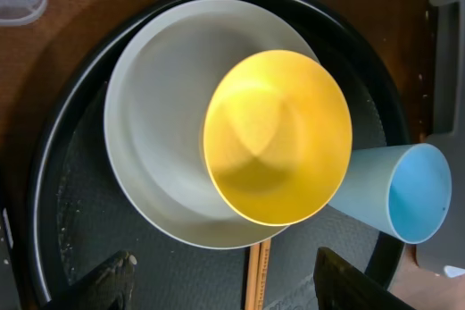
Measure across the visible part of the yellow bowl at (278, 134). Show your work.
Actual size ≈ 12.1 cm
Edge pixels: (277, 50), (277, 225)
Apparent size = 225 - 50 = 175 px
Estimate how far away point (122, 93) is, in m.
0.194
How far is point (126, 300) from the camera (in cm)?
8.9
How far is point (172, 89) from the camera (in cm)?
21.9
